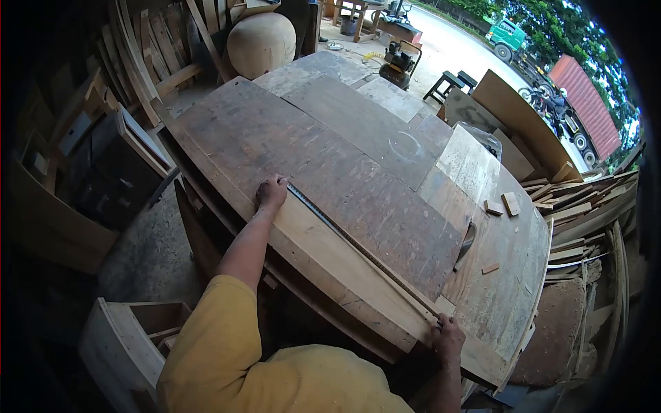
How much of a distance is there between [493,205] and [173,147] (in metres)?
1.357

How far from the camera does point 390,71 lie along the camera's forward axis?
2053 millimetres

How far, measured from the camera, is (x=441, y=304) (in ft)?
1.822

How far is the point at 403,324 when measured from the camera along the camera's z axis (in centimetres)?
48.4

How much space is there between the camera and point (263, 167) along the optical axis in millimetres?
646

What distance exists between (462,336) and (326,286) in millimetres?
394

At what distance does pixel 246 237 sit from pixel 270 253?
13.7 centimetres

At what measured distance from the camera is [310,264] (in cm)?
51.7

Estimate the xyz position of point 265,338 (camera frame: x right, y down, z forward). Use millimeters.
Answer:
(-298, 604, 809)

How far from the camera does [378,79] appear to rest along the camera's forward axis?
972 mm

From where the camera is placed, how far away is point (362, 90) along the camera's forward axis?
904 millimetres

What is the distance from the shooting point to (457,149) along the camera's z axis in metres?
0.853

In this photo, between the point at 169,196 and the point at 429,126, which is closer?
the point at 429,126

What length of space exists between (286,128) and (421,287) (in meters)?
0.697

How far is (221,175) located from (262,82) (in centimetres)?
55.0

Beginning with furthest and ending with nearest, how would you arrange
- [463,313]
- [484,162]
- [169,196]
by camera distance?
[169,196], [484,162], [463,313]

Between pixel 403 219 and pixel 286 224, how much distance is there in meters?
0.360

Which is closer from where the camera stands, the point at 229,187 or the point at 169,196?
the point at 229,187

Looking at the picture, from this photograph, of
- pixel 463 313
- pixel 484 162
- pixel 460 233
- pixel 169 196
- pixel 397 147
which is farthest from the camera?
pixel 169 196

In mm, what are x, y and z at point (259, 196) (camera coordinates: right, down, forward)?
(-193, -29, 553)

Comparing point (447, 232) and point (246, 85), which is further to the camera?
point (246, 85)

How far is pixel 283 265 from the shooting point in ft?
1.719

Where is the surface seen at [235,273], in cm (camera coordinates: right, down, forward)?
(-16.6, 11.4, 32.9)
